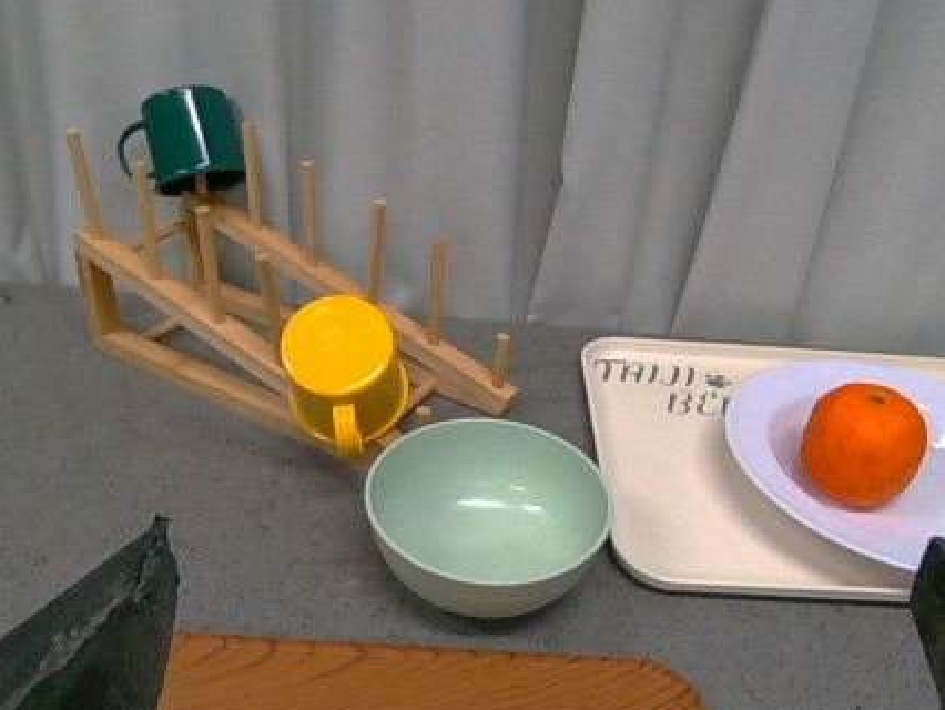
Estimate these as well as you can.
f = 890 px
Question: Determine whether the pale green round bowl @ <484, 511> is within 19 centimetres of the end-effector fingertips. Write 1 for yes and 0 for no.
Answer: 0

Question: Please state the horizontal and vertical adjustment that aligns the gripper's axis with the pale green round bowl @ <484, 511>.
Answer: right 0.8 centimetres, down 26.4 centimetres

